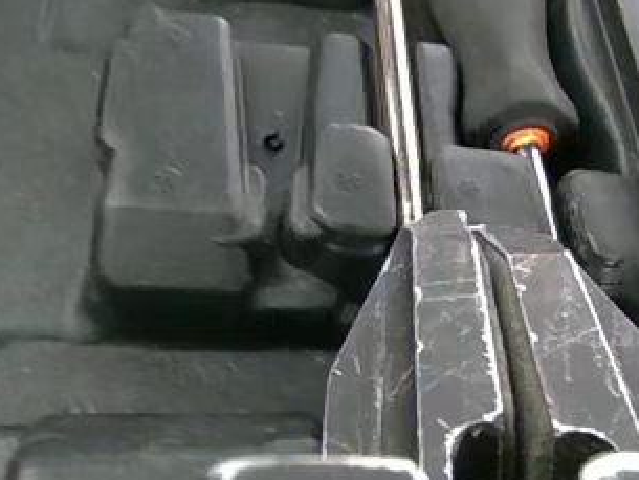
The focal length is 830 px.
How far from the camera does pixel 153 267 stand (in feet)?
0.378

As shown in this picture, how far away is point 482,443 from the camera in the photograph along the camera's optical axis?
0.204 feet

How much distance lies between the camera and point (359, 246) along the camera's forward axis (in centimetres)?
11.9

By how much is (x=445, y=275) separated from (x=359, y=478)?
1.21 inches

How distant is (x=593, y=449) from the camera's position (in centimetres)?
6.0

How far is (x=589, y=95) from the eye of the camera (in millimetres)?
143

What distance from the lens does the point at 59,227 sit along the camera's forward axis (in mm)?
133

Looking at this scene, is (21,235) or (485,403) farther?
(21,235)

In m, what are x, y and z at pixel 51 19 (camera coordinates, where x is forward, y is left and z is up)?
(0.156, 0.048, 0.040)

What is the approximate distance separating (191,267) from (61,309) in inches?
0.90

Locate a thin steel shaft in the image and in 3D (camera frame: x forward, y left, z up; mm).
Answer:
(384, 38), at (146, -12, 36)

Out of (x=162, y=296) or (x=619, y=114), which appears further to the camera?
(x=619, y=114)

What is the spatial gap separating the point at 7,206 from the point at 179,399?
0.138 feet

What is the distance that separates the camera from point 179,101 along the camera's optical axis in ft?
0.420

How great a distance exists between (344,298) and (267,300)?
0.039 feet

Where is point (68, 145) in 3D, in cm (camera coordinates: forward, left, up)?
(14.2, 4.1, 1.6)

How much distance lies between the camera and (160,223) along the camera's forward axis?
0.117 metres

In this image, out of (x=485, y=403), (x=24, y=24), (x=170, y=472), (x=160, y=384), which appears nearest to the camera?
(x=485, y=403)
